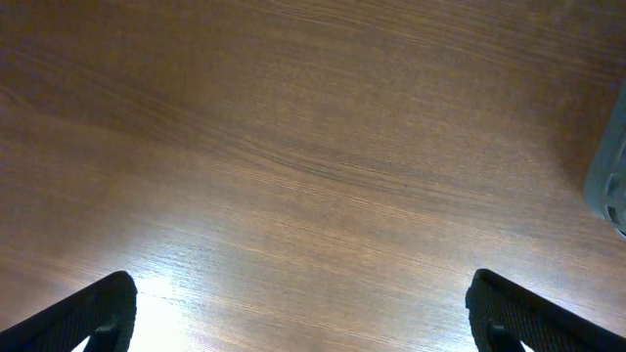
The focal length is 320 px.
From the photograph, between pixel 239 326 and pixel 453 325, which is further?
pixel 239 326

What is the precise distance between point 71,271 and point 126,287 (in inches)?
17.17

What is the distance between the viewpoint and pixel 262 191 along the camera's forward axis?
1.225 ft

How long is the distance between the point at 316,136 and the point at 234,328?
26.1 centimetres

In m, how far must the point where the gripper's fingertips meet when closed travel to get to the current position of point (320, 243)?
0.28

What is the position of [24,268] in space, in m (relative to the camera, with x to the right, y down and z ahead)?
(-0.386, 0.122, 0.420)

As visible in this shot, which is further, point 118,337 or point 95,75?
point 95,75

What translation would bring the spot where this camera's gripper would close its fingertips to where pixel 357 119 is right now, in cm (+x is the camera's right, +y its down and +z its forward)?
(4.9, -9.7, 25.7)

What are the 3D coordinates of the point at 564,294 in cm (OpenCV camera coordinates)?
(28.1, 13.2, 35.2)

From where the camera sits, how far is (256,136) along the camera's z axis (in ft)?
1.20

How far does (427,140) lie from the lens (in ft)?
1.14

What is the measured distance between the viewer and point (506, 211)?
34.8 centimetres

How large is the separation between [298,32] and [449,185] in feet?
0.78

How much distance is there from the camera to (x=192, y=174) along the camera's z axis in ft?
1.25

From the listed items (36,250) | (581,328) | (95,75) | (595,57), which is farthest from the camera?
(36,250)

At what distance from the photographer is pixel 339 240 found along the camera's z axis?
0.37 m

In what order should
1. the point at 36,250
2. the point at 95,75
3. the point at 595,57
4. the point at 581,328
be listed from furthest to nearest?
the point at 36,250 > the point at 95,75 > the point at 595,57 > the point at 581,328

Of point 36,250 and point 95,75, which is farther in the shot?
point 36,250

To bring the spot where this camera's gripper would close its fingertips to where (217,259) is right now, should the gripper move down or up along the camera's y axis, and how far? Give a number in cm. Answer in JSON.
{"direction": "down", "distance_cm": 6.8}

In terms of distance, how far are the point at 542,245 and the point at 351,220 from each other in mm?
212

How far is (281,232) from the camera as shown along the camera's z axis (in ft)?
1.24

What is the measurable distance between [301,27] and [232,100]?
111 millimetres

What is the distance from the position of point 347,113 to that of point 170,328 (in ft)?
1.15

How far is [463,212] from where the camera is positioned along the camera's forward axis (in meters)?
0.35

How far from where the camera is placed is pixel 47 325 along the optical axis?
6.4 centimetres

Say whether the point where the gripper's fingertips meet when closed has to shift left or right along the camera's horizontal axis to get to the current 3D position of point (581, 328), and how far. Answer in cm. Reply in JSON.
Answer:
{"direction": "right", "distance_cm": 5.6}

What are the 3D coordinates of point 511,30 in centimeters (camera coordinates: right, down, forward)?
(20.4, -15.1, 32.6)
